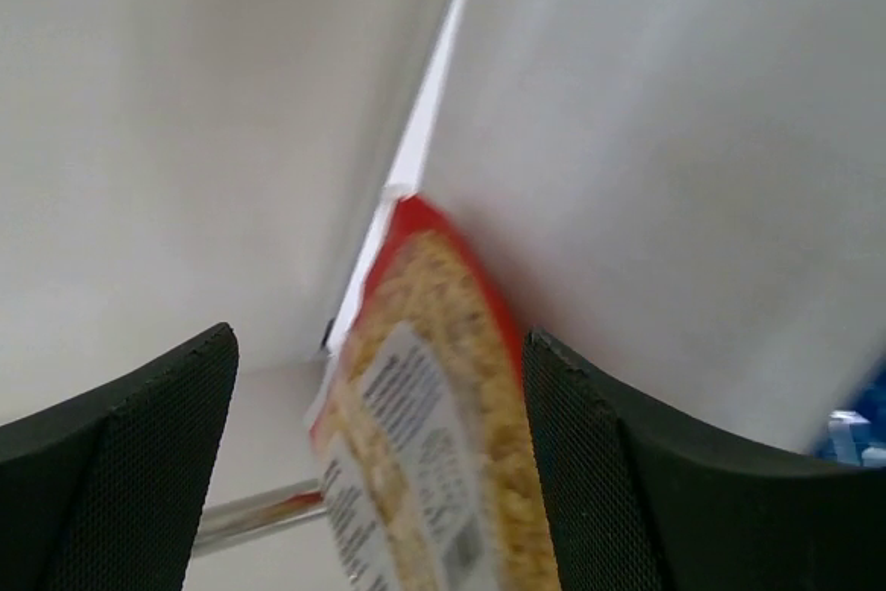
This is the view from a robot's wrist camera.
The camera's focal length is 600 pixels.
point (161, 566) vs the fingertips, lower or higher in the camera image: lower
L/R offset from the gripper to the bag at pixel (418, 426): right: 1.3 cm
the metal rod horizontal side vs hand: left
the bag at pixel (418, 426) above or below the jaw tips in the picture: below
